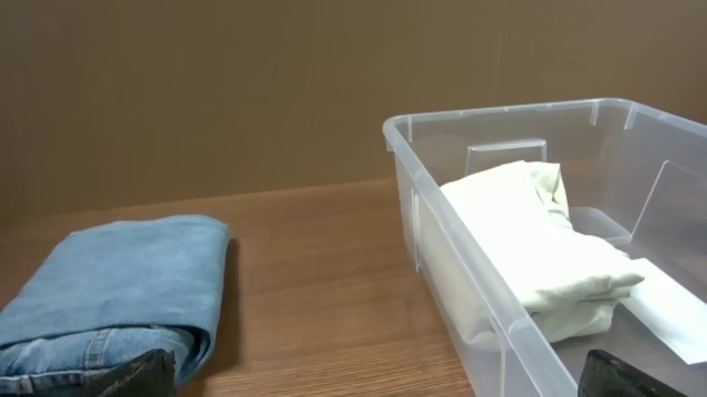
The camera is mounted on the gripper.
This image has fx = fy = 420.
Gripper fingertips to the container at x=680, y=188, straight line: more than 70 centimeters? Return a boolean.

false

Is the container at x=680, y=188 sitting left or right of the denim at x=119, y=298 in the photo?

right

In the camera view, which horizontal direction from the gripper is the white garment at x=568, y=274 in?

right

To bring the denim at x=119, y=298 over to the container at x=680, y=188, does the robot need to move it down or up in the image?

up

Moving the white garment at x=568, y=274 toward the container at x=680, y=188: up or down, as seen in the picture?

up

Would the fingertips move past the white garment at x=568, y=274 with the gripper advancing 10 centimeters? Return a boolean.

false

